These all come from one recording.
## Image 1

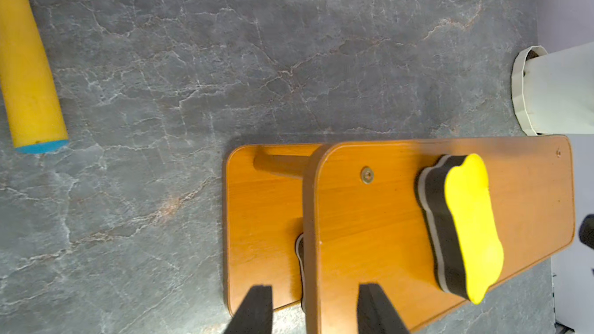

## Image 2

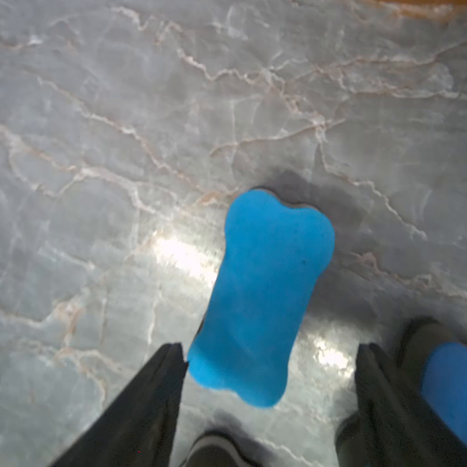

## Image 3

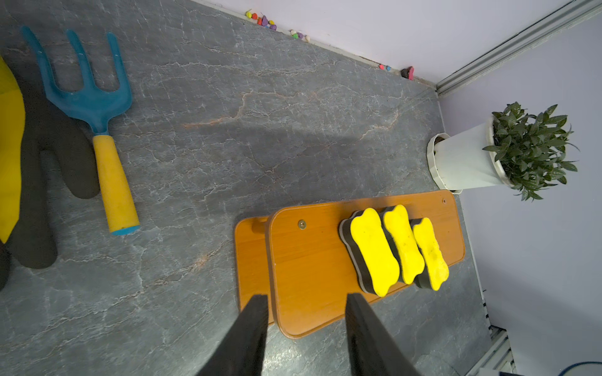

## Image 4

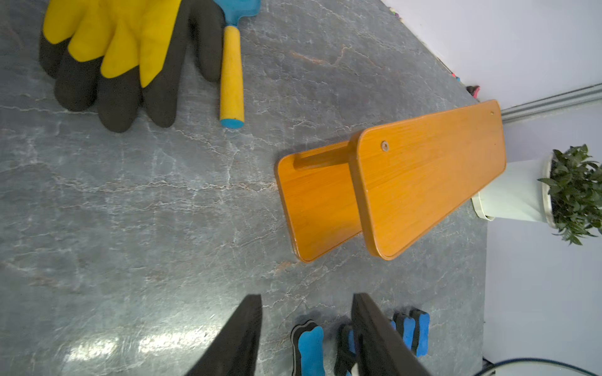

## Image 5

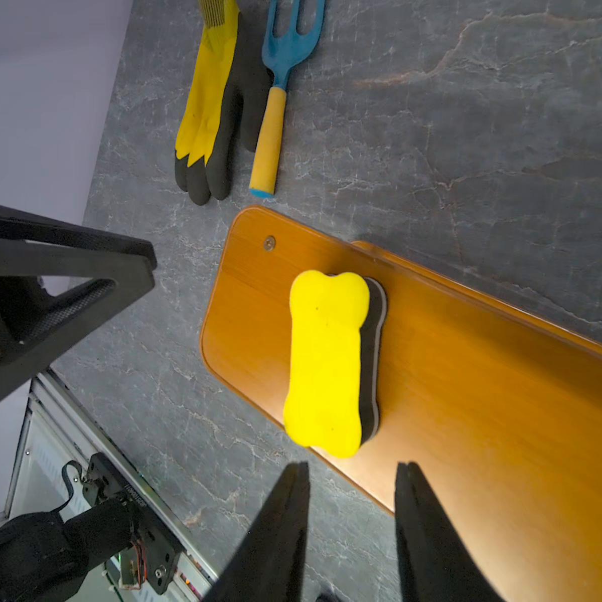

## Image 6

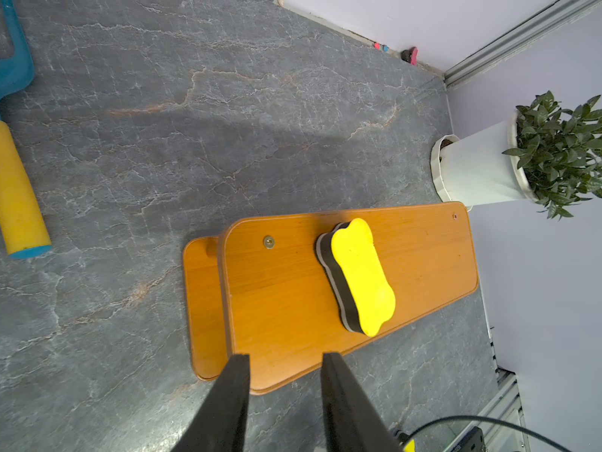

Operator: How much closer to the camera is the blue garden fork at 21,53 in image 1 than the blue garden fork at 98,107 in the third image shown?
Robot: 63 mm
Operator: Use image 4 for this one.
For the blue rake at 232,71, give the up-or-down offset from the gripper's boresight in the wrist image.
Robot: 88 mm up
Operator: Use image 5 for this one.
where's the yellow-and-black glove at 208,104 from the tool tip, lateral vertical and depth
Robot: 158 mm left, 94 mm up and 358 mm forward
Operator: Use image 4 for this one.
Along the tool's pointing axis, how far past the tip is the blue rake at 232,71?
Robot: 189 mm
